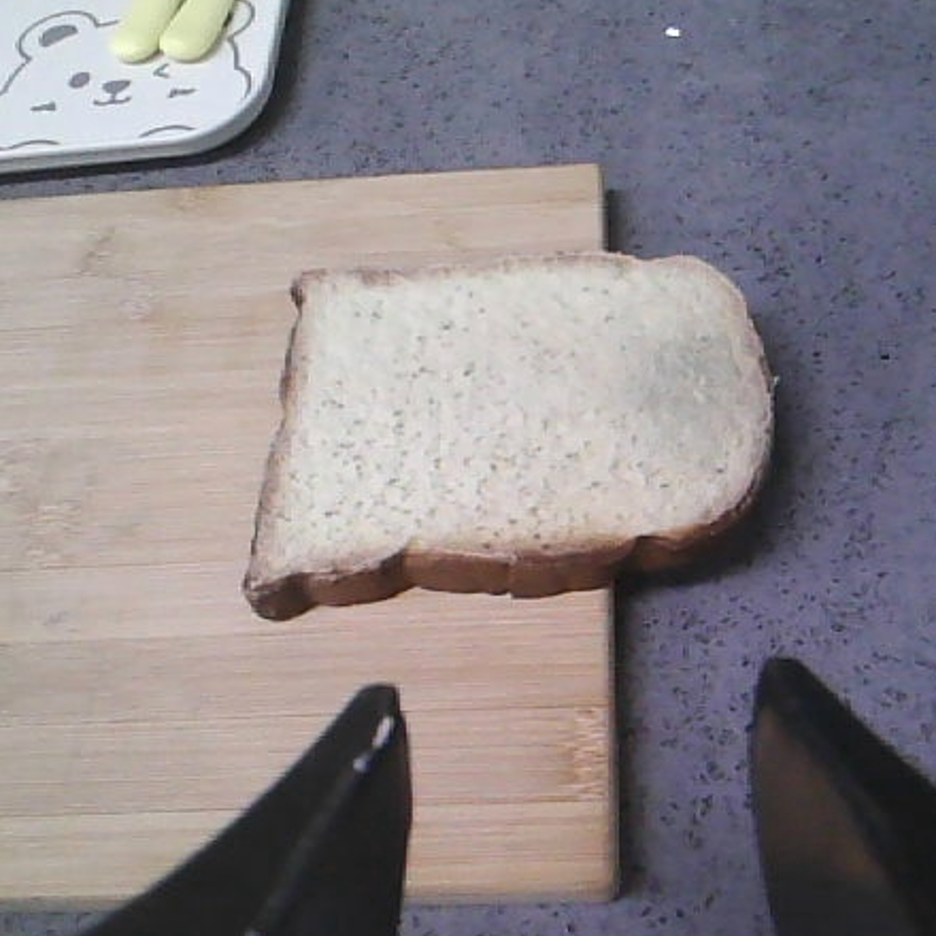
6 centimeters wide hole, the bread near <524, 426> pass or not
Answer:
no
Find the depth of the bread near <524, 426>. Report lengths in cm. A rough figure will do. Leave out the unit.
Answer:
28
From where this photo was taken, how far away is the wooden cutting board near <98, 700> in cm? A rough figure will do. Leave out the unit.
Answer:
27
